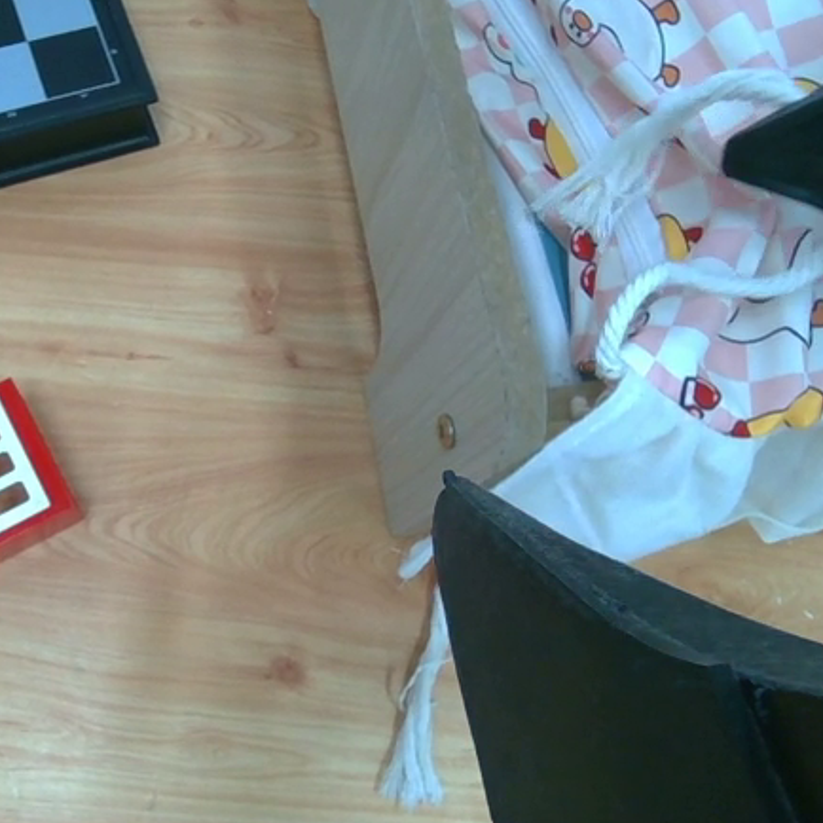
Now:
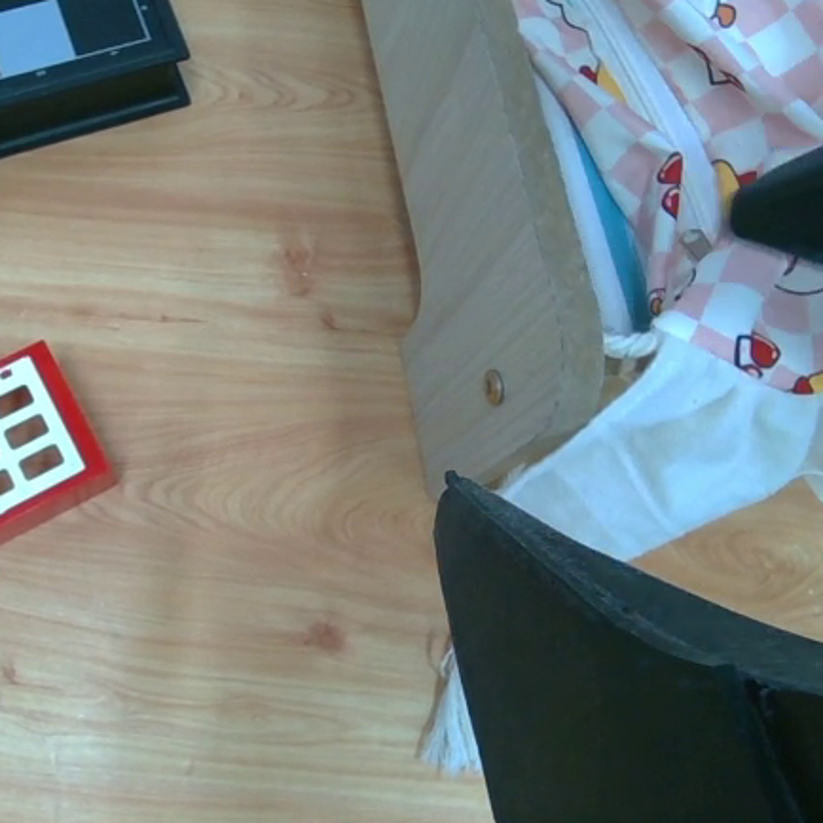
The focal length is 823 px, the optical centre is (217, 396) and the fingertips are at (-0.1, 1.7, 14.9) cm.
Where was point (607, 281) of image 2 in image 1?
[550, 333]
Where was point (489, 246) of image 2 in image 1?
[439, 296]
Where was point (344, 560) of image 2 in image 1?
[305, 594]
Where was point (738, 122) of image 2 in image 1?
[682, 179]
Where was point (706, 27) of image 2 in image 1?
[650, 89]
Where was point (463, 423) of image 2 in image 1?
[420, 463]
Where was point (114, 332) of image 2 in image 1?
[81, 369]
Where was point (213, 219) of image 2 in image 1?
[180, 257]
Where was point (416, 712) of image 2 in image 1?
[375, 745]
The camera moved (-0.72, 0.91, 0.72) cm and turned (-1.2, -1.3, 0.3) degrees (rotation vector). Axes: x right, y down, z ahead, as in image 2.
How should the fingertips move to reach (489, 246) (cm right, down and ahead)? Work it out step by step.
Same point in image 1: (439, 296)
Lens distortion: small
Without the rotation = (439, 296) rotated by (1.2, 1.3, -0.3) degrees = (459, 277)
Parallax in y = 277 - 246 = 31 px
Pixels from centre = 277 - 396 = -119 px
Depth = (focal length * move down - pixels from centre * move ahead) / parallax = (823 * 0.91 - (-119) * 0.72) / 31 = (748.93 - (-85.68)) / 31 = 834.61 / 31 = 26.9 cm
Right of the camera = (x - centre x) * depth / focal length = (489 - 217) * 26.9 / 823 = 8.9 cm
Down from the camera = (y - centre y) * depth / focal length = (246 - 396) * 26.9 / 823 = -4.9 cm
Offset = (right, down, depth) - fingertips = (8.9, -4.9, 26.9) - (-0.1, 1.7, 14.9) = (9.0, -6.6, 12.0) cm
Between the fingers? no
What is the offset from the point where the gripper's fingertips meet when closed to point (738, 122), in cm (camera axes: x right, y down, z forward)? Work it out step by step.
Same point in image 1: (682, 179)
Lens distortion: small
Without the rotation = (682, 179) rotated by (1.2, 1.3, -0.3) degrees = (709, 155)
Parallax in y = 155 - 122 = 33 px
Pixels from centre = 155 - 396 = -241 px
Depth = (focal length * move down - pixels from centre * move ahead) / parallax = (823 * 0.91 - (-241) * 0.72) / 33 = (748.93 - (-173.52)) / 33 = 922.45 / 33 = 28.0 cm
Right of the camera ≈ 18.0 cm
Down from the camera ≈ -9.5 cm
Offset = (right, down, depth) - fingertips = (18.0, -9.5, 28.0) - (-0.1, 1.7, 14.9) = (18.1, -11.2, 13.1) cm
Between the fingers? no
